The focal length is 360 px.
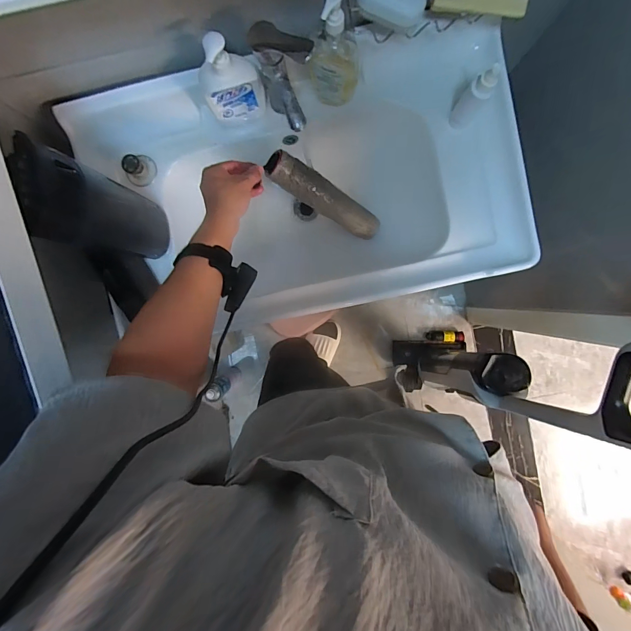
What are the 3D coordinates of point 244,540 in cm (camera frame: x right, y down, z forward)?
(-3.4, 10.7, 17.2)

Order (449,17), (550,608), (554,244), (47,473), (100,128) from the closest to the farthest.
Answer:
(47,473) → (550,608) → (449,17) → (100,128) → (554,244)

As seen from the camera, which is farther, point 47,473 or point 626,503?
point 626,503

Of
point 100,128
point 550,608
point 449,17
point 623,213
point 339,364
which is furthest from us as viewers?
point 339,364

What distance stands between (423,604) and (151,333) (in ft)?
1.02

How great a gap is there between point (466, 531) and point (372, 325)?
1191 millimetres

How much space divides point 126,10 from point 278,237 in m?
0.45

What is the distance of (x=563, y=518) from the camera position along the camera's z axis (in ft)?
4.87

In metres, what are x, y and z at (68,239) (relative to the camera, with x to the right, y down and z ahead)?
(-0.306, -0.095, 0.450)

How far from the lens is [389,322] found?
144.0cm

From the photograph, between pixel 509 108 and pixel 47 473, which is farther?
pixel 509 108

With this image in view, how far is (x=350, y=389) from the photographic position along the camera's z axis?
470 millimetres

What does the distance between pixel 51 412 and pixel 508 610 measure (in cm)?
32.6

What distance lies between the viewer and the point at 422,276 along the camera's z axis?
707 millimetres

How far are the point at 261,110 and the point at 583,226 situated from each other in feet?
2.61

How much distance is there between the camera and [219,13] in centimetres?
55.1

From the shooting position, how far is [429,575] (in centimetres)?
19.9

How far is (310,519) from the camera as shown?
7.60 inches

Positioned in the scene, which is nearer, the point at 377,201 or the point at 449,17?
the point at 449,17

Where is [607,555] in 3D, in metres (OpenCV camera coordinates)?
(1.180, 0.971, 1.471)

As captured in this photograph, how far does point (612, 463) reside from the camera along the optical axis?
4.850 ft

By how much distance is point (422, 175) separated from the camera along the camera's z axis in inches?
28.36

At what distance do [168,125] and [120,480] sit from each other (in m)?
0.68
